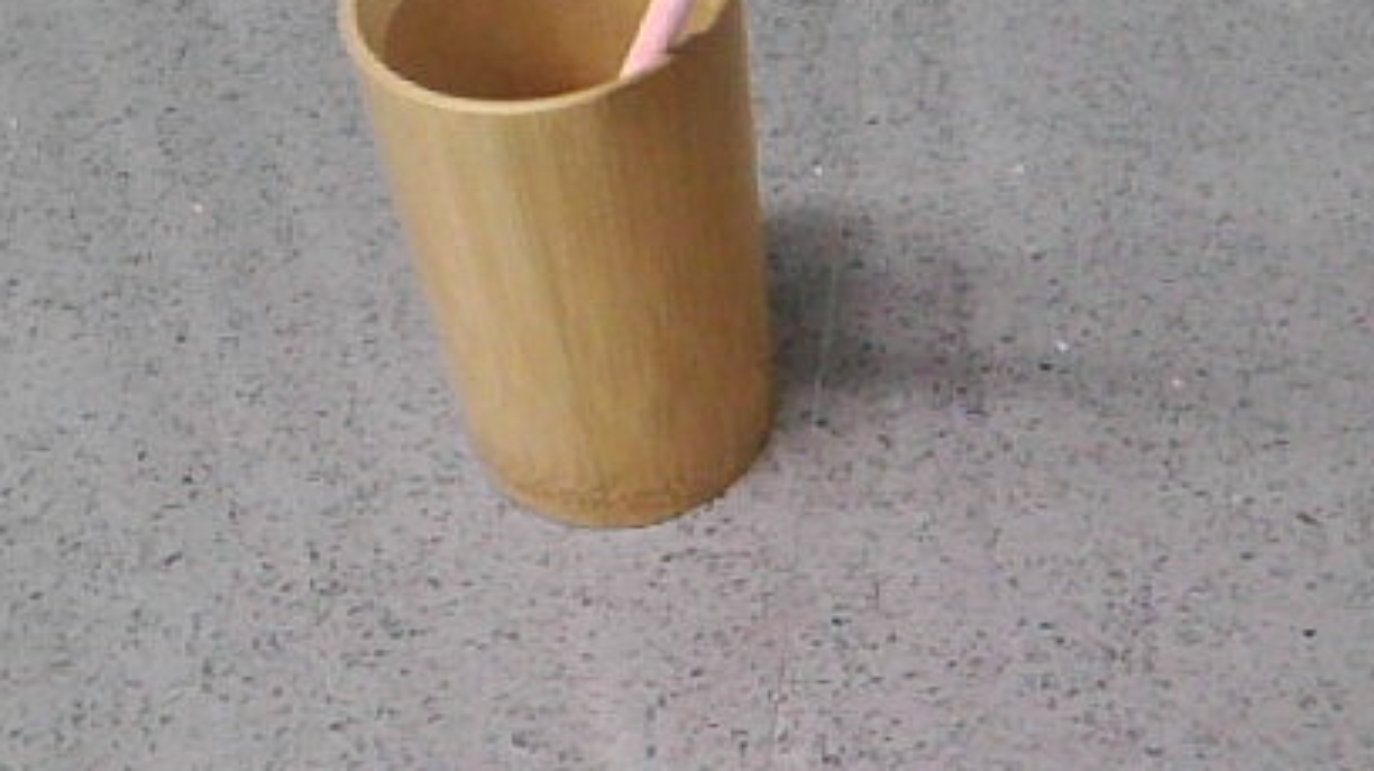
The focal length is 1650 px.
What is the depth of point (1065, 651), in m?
0.379
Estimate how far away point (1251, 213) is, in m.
0.472
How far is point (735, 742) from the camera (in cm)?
36.7
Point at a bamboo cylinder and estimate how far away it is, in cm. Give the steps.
Location: (577, 203)
Edge pixels: (414, 251), (752, 145)
Size in the image = √((752 − 414)² + (251 − 145)²) = 354 px
True size ≈ 7.4 cm
Distance = focal length × true size ÷ size in the image = 1650 × 7.4 ÷ 354 = 34.5 cm
